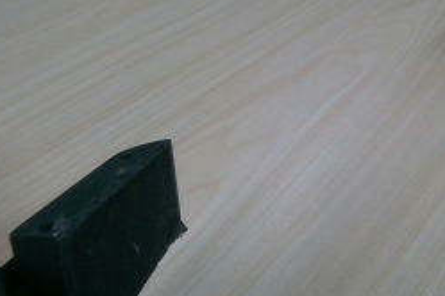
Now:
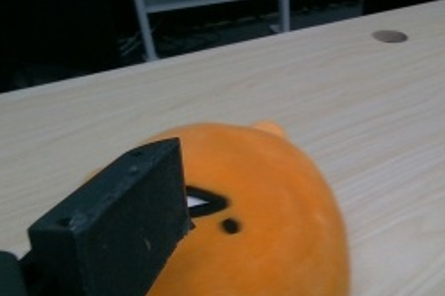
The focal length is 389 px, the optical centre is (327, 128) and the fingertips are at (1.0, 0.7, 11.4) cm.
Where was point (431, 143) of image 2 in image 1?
[213, 58]
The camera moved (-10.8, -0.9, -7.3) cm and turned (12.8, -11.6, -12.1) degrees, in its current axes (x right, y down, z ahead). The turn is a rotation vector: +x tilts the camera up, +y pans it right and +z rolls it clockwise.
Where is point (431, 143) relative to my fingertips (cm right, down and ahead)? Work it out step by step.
Match in image 1: (213, 58)
Lens distortion: small
With the camera's turn undone = (213, 58) rotated by (-12.8, 11.6, 12.1) degrees = (303, 133)
Parallax in x = 303 - 431 = -128 px
Pixels from centre = 303 - 327 = -24 px
Depth = (focal length · move right - pixels from centre · move ahead) / parallax = (389 · (-10.8) - (-24) · (-7.3)) / (-128) = (-4201.2 - 175.2) / (-128) = -4376.4 / (-128) = 34.2 cm
Right of the camera = (x - centre x) · depth / focal length = (431 - 327) · 34.2 / 389 = 9.1 cm
Down from the camera = (y - centre y) · depth / focal length = (143 - 128) · 34.2 / 389 = 1.3 cm
From the fingertips = (right, down, depth) - fingertips = (9.1, 1.3, 34.2) - (1.0, 0.7, 11.4) = (8.1, 0.6, 22.8) cm
Between the fingers? no
